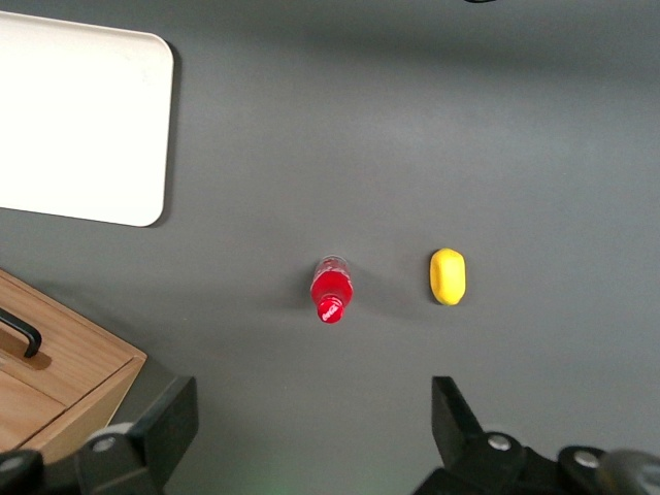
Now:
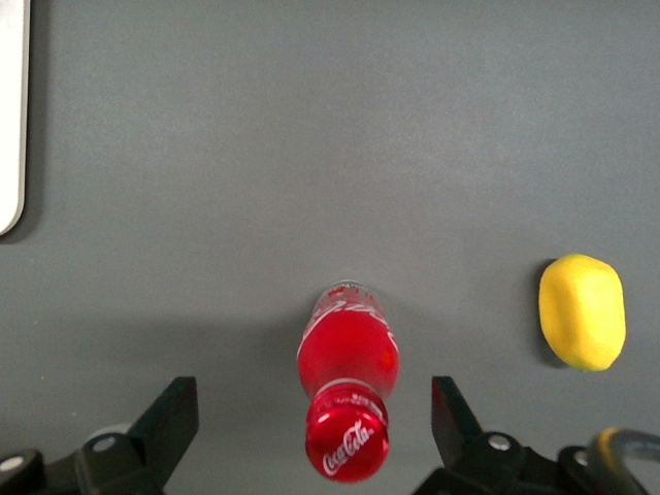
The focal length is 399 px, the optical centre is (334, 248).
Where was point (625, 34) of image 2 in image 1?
[484, 135]
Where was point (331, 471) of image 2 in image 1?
[325, 319]
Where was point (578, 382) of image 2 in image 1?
[447, 312]
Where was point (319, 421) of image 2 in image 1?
[322, 304]
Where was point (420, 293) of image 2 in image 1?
[370, 263]
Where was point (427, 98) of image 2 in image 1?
[380, 162]
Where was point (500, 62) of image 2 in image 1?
[419, 145]
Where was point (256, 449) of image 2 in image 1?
[281, 339]
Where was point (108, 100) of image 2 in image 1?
[210, 153]
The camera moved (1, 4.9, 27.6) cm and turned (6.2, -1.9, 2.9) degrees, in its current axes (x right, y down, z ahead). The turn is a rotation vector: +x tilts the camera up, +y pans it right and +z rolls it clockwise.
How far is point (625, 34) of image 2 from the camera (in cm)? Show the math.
Same point in image 1: (484, 135)
Lens distortion: small
Corrected for the turn = (484, 135) rotated by (-6.2, 1.9, -2.9) degrees = (490, 172)
Shift in y = 172 − 34 = 138 px
Pixels from centre = 172 − 248 = -76 px
Depth = (focal length × move down − pixels from centre × move ahead) / shift = (399 × 4.9 − (-76) × 27.6) / 138 = (1955.1 − (-2097.6)) / 138 = 4052.7 / 138 = 29.4 cm
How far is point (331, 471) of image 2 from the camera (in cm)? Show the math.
Same point in image 1: (325, 319)
Lens distortion: small
Corrected for the turn = (325, 319) rotated by (-6.2, 1.9, -2.9) degrees = (343, 365)
Shift in y = 365 − 471 = -106 px
Pixels from centre = 365 − 248 = 117 px
Depth = (focal length × move down − pixels from centre × move ahead) / shift = (399 × 4.9 − 117 × 27.6) / (-106) = (1955.1 − 3229.2) / (-106) = -1274.1 / (-106) = 12.0 cm
